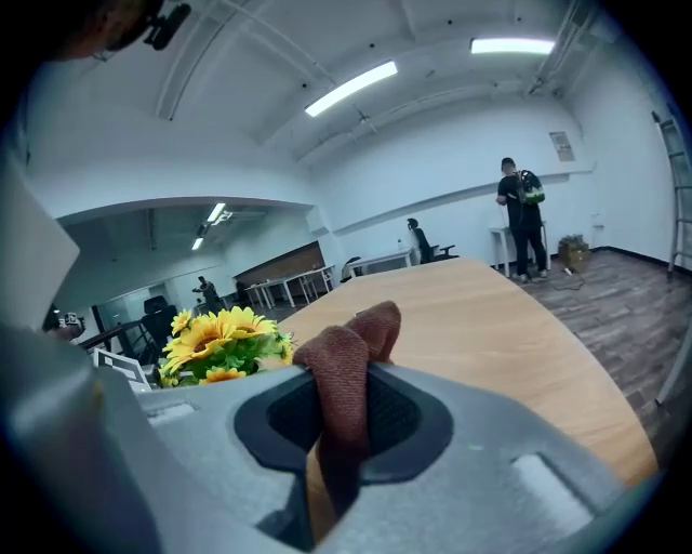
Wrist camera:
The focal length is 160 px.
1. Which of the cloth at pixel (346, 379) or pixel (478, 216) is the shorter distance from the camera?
The cloth at pixel (346, 379).
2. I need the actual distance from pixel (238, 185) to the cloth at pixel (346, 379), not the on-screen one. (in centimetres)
274.9 centimetres.
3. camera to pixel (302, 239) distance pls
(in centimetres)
403.4 centimetres.
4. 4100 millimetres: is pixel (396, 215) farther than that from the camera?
No.
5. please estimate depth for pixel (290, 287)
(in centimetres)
455.8 centimetres.
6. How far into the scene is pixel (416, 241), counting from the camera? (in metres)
2.434 metres.
